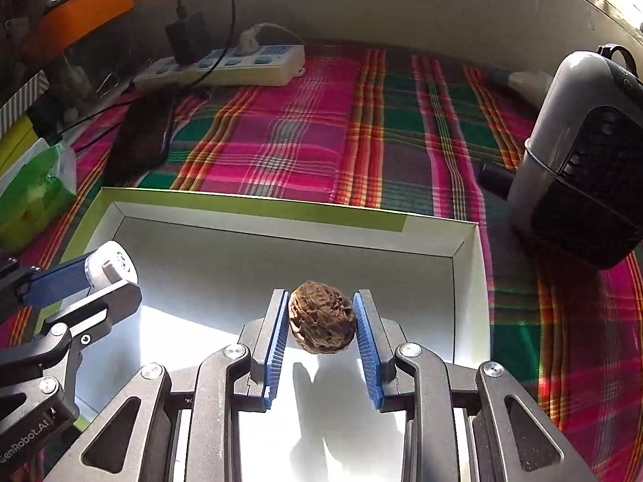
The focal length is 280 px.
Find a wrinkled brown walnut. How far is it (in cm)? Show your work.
Pixel: (321, 315)
Endpoints: (289, 317), (355, 317)
Span in the image = 355 - 289 = 66 px
True span ≈ 2.6 cm
Distance from the camera = focal length · true span / span in the image = 280 · 2.6 / 66 = 11.0 cm
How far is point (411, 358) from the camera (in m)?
0.075
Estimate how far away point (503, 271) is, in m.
0.143
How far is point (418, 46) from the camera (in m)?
0.330
